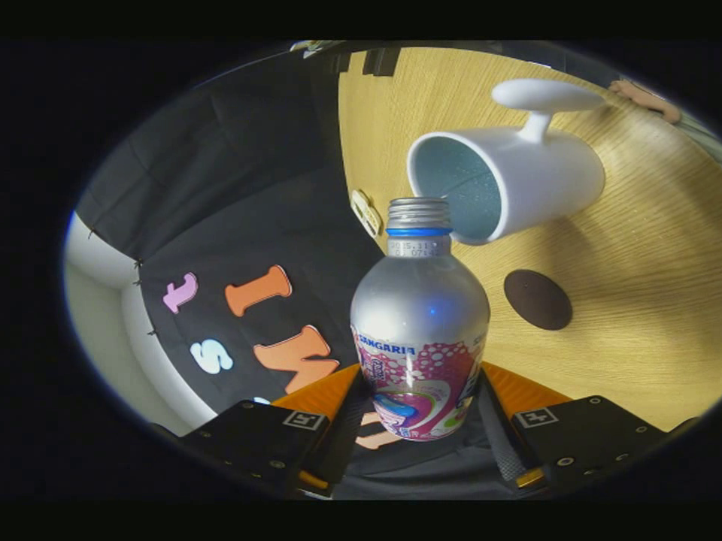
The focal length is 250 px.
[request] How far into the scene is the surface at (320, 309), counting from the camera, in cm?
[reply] approximately 64.7 centimetres
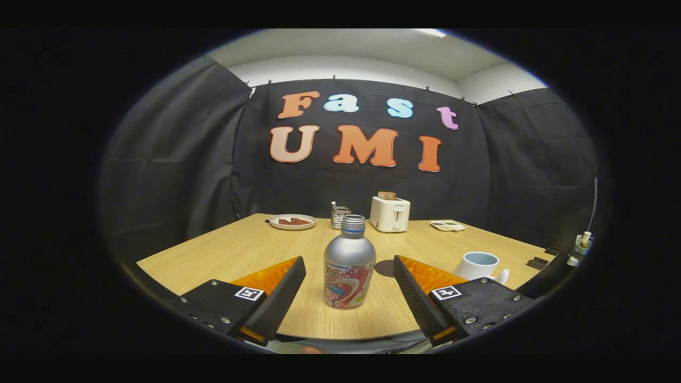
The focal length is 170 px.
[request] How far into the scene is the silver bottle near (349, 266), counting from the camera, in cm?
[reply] approximately 18.1 centimetres
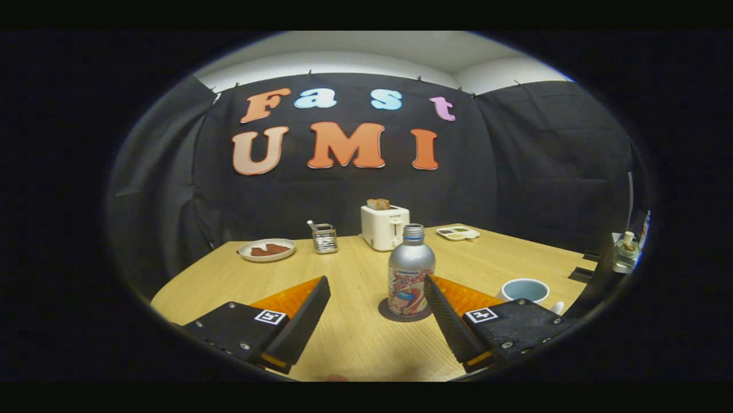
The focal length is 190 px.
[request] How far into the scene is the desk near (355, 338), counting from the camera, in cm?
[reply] approximately 20.6 centimetres
